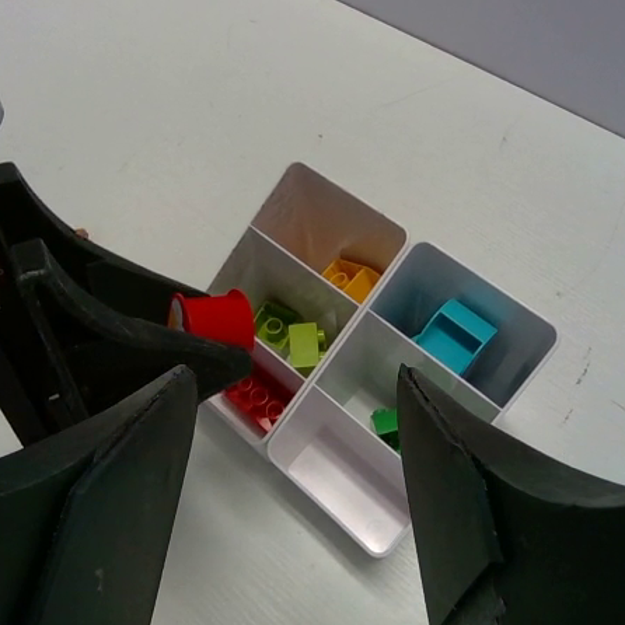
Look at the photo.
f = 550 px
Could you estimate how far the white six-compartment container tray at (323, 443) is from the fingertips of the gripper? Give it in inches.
10.2
